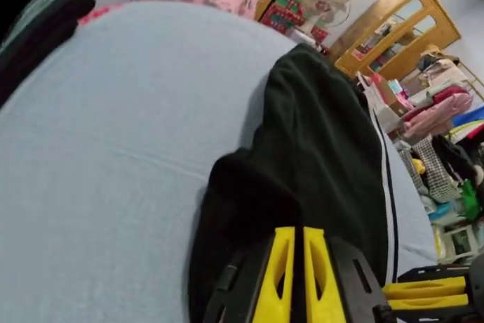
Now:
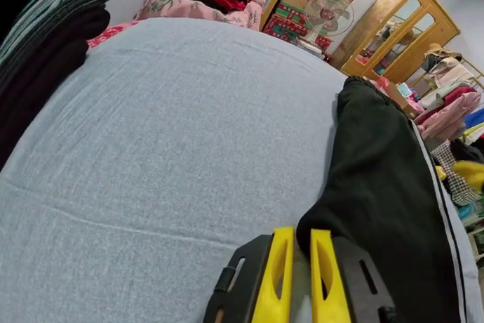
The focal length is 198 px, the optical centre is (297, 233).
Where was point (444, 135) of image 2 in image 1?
[430, 132]
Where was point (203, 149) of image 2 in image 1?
[141, 103]
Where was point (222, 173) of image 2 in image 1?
[147, 118]
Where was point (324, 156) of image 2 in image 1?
[243, 111]
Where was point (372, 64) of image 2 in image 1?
[368, 60]
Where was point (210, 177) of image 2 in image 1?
[138, 120]
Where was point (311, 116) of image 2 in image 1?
[245, 83]
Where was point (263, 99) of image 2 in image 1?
[204, 70]
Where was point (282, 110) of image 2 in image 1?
[217, 78]
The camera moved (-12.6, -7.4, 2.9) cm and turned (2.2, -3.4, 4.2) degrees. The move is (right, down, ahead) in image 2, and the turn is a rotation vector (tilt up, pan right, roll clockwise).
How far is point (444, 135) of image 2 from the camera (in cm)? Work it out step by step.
In image 1: (430, 132)
Lens distortion: too large to triangulate
Estimated depth: about 182.4 cm
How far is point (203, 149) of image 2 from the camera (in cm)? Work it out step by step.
In image 1: (141, 103)
Lens distortion: too large to triangulate
Estimated depth: about 18.2 cm
